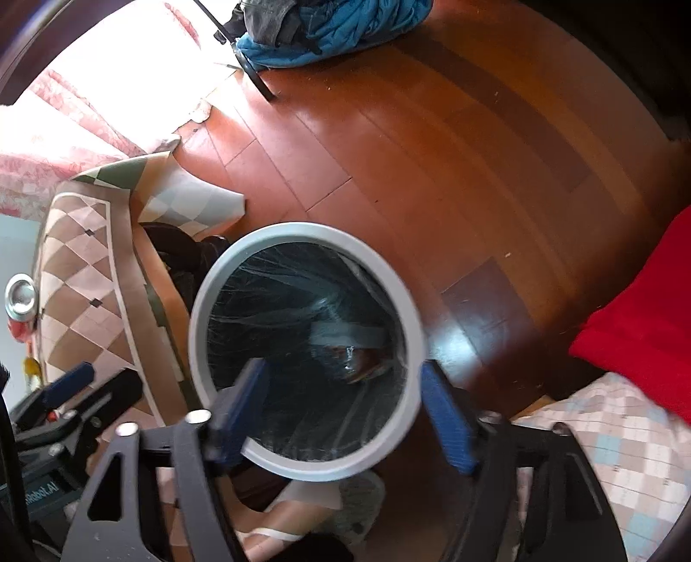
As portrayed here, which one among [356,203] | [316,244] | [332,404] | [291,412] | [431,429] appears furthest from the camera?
[356,203]

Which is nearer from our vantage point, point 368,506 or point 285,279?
point 285,279

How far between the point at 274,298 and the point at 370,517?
18.67 inches

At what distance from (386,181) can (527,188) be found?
292 mm

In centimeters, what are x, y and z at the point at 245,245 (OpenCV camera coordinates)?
(-9.6, -4.9, 24.9)

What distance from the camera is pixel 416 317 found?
0.634ft

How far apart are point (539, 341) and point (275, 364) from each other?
457 millimetres

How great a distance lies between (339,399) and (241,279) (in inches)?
9.48

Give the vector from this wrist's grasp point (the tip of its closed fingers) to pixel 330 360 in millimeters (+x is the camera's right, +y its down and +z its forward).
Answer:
(-23, 78, 331)

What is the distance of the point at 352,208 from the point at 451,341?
315 mm

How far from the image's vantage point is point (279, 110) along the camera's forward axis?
0.603 meters

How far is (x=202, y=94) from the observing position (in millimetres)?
693

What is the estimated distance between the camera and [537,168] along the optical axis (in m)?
0.395

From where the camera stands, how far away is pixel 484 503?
0.043 meters

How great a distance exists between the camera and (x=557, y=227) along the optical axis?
14.98 inches

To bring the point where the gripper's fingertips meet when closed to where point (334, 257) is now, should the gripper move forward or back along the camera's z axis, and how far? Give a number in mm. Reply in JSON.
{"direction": "forward", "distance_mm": 116}

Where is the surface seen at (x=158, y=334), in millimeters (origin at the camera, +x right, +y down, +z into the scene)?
(-235, 51, 277)

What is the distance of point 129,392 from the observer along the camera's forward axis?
0.304ft

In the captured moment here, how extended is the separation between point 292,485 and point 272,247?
324 mm

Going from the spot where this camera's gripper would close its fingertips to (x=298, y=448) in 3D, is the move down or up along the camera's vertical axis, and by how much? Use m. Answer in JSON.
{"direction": "down", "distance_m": 0.132}

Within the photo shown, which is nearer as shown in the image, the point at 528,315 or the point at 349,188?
the point at 528,315

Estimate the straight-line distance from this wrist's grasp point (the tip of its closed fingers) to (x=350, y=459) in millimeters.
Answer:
141

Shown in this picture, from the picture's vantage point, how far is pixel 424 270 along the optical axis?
461mm

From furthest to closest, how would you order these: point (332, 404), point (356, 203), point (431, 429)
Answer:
point (356, 203) → point (431, 429) → point (332, 404)

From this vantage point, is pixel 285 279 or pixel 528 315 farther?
pixel 528 315

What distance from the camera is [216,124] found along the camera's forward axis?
27.17 inches

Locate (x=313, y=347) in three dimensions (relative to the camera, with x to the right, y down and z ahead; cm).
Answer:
(-5.2, 9.2, 46.2)
